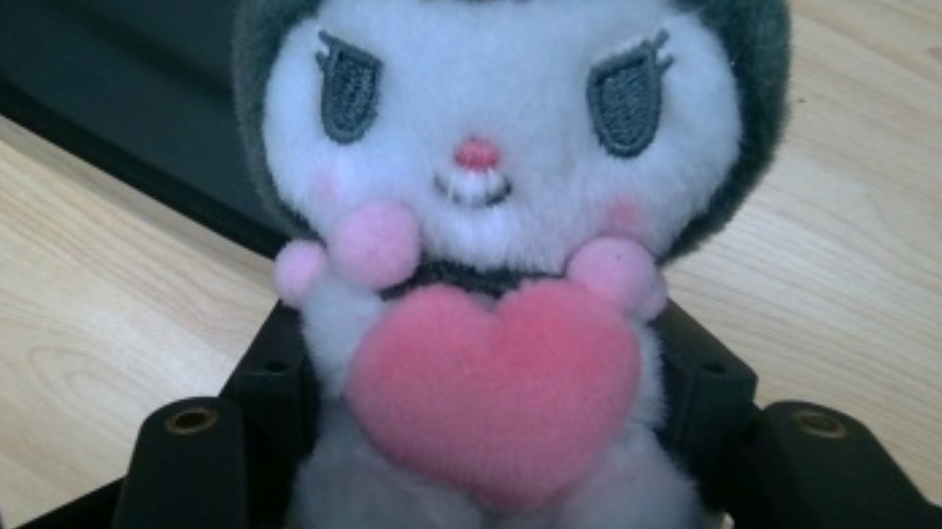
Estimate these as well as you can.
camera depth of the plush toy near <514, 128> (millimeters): 70
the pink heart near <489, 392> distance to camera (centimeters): 6.8
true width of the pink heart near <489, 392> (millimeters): 32
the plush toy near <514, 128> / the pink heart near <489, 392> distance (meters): 0.031
